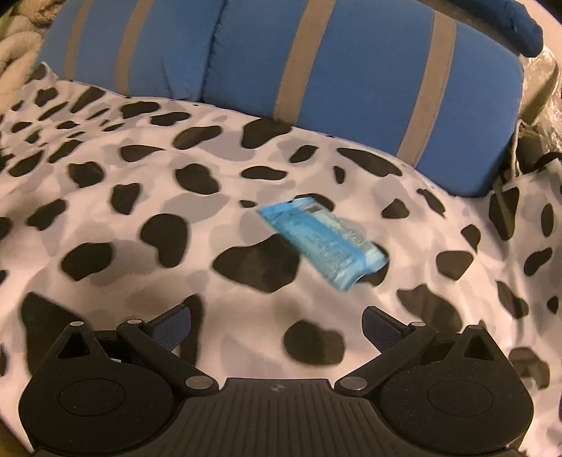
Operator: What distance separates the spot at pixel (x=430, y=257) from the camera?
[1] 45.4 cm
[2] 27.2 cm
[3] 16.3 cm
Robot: [2]
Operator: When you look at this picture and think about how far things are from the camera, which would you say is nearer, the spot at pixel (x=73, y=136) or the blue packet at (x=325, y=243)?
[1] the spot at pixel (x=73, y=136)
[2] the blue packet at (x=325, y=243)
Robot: [2]
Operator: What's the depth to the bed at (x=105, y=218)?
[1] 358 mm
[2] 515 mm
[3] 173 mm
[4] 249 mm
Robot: [4]
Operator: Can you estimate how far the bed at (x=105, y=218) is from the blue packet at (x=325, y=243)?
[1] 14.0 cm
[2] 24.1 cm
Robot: [2]
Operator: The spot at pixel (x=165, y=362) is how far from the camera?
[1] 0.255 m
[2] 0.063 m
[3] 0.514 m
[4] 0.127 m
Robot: [2]
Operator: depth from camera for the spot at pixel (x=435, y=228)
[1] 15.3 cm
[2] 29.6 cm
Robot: [2]
